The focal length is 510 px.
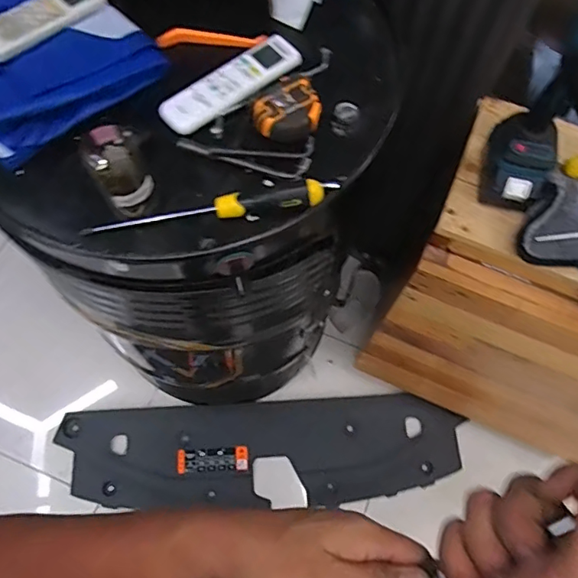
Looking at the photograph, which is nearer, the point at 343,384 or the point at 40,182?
the point at 40,182

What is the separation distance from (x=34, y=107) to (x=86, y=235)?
15.2cm

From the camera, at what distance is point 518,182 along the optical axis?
680mm

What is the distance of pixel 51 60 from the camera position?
59.7 centimetres

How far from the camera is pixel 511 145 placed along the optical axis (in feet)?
2.19

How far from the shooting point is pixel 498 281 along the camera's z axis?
0.74 m

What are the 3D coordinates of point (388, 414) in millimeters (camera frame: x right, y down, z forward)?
(258, 325, 1332)

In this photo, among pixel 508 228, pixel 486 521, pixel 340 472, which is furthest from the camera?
pixel 340 472

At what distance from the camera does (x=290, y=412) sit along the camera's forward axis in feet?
4.44

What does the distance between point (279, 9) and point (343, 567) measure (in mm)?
615

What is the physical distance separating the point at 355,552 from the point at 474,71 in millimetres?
792

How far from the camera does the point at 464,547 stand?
26.1 centimetres

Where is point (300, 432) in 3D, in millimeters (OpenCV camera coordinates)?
(28, 368, 1321)

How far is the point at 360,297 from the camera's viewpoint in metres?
1.44

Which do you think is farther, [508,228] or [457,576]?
[508,228]

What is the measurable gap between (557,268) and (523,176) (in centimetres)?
13.6

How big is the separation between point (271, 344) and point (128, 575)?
0.81 meters

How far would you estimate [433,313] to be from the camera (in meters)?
0.85

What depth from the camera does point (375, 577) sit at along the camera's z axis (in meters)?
0.27

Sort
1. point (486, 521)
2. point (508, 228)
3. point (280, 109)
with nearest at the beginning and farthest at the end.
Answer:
point (486, 521) → point (280, 109) → point (508, 228)

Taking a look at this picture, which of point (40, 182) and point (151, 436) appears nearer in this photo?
point (40, 182)

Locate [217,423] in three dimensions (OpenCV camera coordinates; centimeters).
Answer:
(-18.2, 34.3, 130.8)

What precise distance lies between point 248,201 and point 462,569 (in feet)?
1.27
